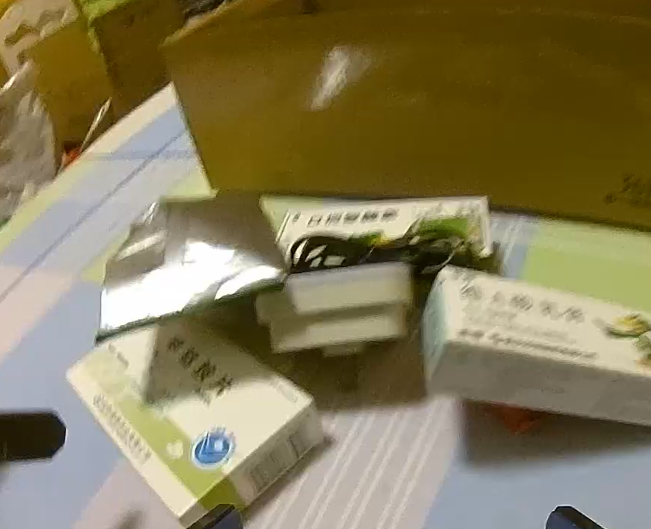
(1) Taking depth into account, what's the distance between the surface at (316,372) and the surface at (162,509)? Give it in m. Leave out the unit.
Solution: 0.096
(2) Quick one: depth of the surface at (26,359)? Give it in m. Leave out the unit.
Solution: 0.329
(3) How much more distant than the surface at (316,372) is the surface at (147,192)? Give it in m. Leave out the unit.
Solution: 0.203
